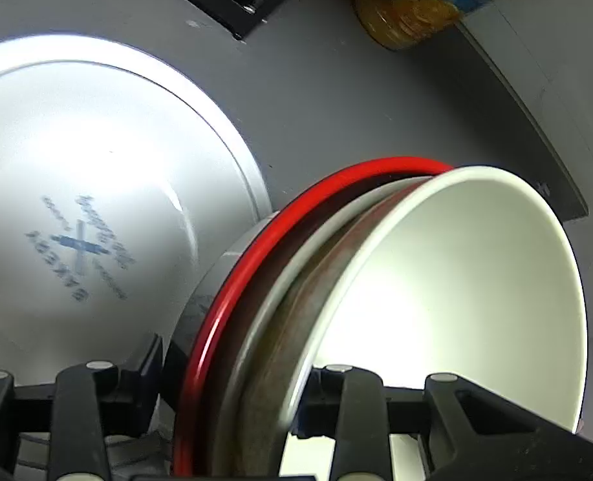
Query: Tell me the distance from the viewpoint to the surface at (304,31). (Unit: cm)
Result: Roughly 38.6 cm
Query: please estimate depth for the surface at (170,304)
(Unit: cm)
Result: Roughly 23.6 cm
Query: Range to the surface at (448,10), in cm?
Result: Roughly 38.7 cm
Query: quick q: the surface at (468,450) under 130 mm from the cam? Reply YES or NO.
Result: YES
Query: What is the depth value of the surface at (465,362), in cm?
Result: Roughly 19.5 cm
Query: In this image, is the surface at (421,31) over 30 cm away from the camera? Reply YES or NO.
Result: YES
